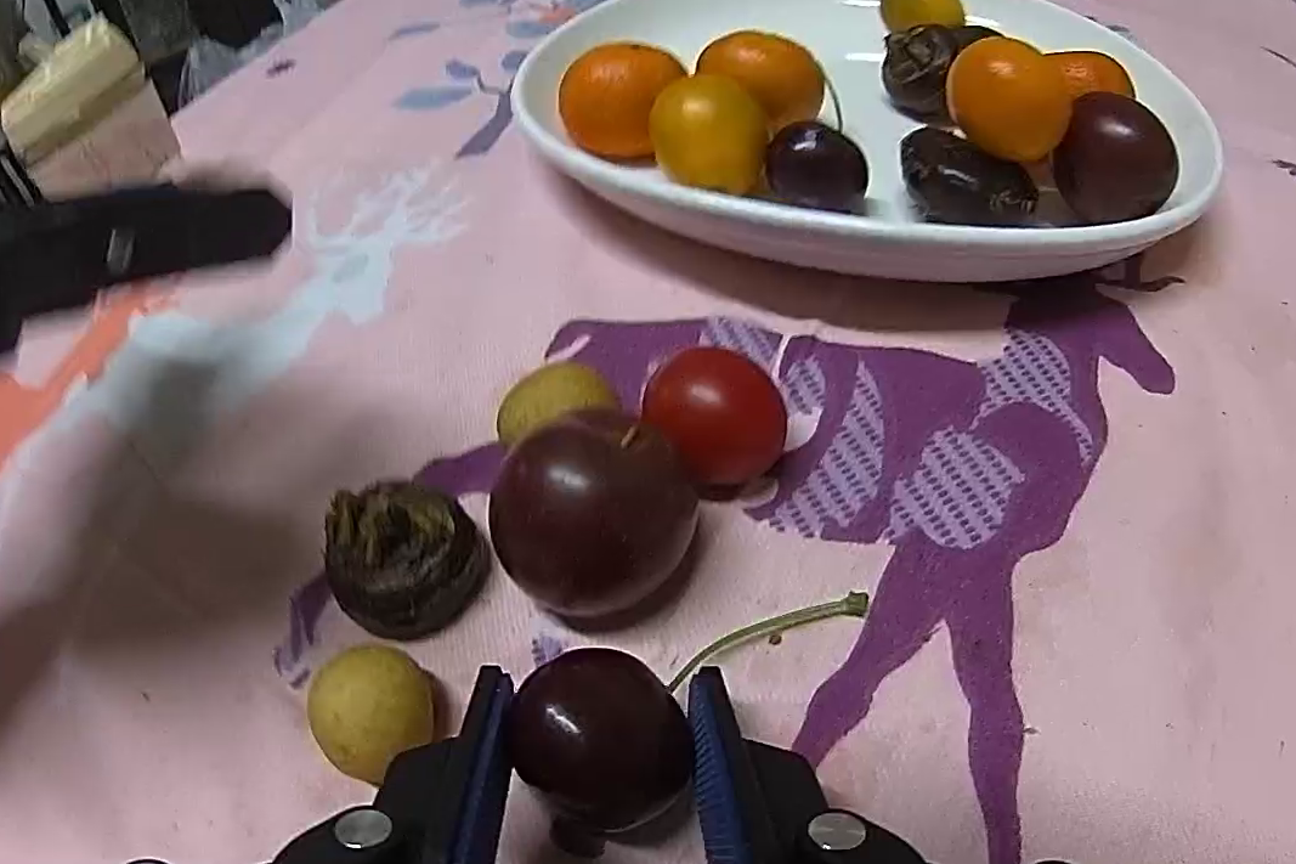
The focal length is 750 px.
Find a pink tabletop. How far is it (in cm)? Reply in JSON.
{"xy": [1206, 647], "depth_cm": 11.1}
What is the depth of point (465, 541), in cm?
15.5
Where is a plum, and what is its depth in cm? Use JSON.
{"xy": [593, 517], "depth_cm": 12.7}
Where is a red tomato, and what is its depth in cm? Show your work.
Position in the image: (714, 413)
Edges: (673, 356), (769, 477)
Size in the image = √((769 - 673)² + (477 - 356)²) = 154 px
Actual size ≈ 3.2 cm
Depth = focal length × actual size / size in the image = 750 × 3.2 / 154 = 15.6 cm
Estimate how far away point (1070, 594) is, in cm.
12.7
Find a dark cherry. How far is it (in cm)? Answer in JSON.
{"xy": [595, 741], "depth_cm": 10.7}
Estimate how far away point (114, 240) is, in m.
0.106
